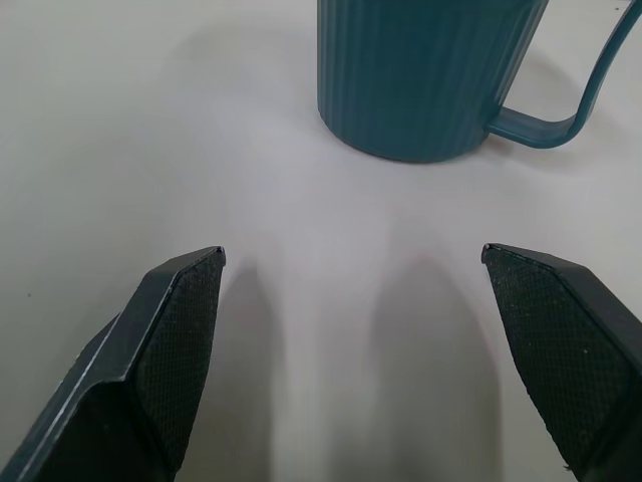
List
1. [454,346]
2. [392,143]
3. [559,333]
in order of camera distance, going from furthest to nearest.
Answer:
[392,143] > [454,346] > [559,333]

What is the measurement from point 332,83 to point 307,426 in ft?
0.376

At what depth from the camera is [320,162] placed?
15.1 cm

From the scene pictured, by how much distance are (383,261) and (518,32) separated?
3.08 inches

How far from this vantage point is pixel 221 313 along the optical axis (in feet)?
0.356

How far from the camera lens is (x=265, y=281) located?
116 millimetres

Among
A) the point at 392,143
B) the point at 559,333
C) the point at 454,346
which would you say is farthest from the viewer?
the point at 392,143

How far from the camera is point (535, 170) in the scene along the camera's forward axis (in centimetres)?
15.0

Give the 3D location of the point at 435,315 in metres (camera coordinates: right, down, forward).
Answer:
(0.033, 0.021, 0.110)

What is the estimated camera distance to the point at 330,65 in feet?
0.462

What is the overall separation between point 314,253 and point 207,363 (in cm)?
5.1

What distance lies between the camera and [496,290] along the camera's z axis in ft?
0.309

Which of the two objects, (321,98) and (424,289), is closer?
(424,289)

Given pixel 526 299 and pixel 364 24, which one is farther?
pixel 364 24

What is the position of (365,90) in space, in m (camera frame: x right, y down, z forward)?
(0.017, -0.051, 0.134)

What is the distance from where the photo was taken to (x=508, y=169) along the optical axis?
15.1 cm

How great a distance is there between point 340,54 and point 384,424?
0.373 ft

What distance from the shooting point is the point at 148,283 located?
72 millimetres

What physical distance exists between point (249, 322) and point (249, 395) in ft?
0.062

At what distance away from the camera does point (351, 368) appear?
100 mm

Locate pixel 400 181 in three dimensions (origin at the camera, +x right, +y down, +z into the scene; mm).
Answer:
(31, -22, 145)

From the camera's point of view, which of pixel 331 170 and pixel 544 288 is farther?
pixel 331 170

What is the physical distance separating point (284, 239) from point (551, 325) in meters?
0.077
